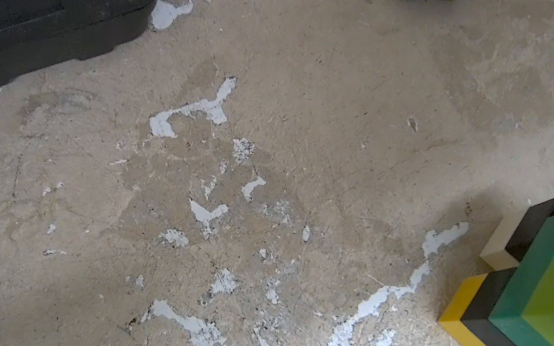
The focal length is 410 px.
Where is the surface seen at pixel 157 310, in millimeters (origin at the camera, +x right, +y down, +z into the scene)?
(-63, 67, 201)

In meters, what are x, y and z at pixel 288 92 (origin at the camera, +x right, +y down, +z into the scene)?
(0.005, -0.045, 0.267)

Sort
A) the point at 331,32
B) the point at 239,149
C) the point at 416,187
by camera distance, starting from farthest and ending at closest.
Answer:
the point at 331,32 > the point at 416,187 > the point at 239,149

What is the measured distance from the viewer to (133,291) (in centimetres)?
20.1

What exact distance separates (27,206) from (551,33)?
1.200 ft

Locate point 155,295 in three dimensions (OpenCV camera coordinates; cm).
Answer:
(-6.4, 6.0, 20.3)

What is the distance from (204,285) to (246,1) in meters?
0.176

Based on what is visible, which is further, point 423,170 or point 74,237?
point 423,170

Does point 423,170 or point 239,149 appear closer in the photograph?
point 239,149

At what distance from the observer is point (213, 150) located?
9.46 inches

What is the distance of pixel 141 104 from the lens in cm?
23.9

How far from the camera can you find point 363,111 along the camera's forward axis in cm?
27.5

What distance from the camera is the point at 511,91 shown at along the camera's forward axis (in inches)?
12.20

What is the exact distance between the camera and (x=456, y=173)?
276 mm

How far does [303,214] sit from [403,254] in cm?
6.2

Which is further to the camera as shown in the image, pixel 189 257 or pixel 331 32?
pixel 331 32

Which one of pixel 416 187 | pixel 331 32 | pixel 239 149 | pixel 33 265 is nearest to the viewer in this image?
pixel 33 265

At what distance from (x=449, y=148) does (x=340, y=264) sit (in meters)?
0.105

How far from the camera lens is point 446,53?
307mm

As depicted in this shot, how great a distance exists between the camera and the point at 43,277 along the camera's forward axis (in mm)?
192

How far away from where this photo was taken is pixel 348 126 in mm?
269

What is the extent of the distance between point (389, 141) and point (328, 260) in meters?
0.083

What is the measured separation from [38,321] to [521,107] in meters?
0.322
